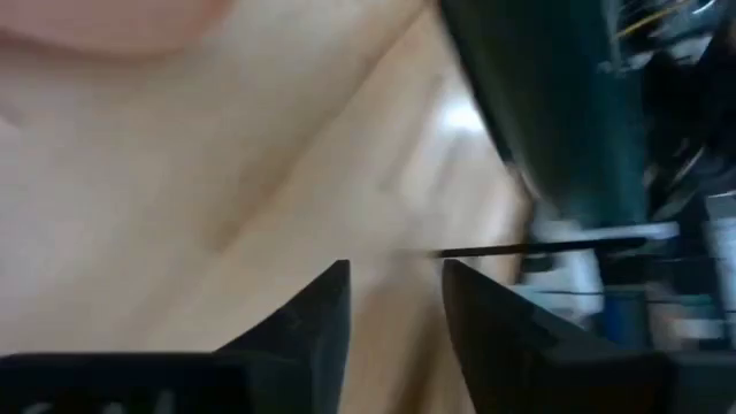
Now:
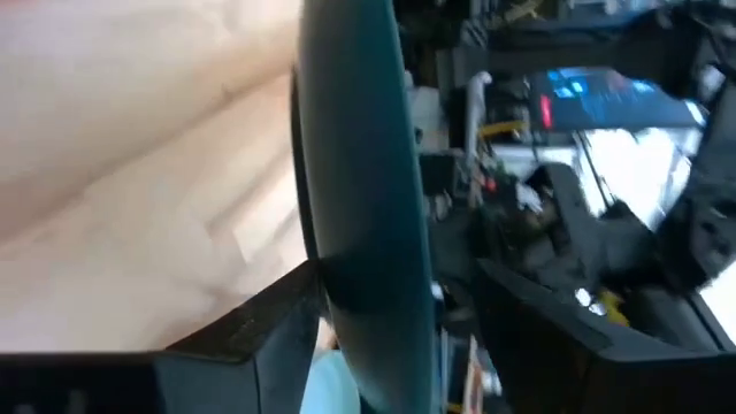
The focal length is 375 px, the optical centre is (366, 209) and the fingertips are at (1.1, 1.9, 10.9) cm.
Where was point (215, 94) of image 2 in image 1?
[356, 67]
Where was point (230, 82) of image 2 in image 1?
[368, 47]
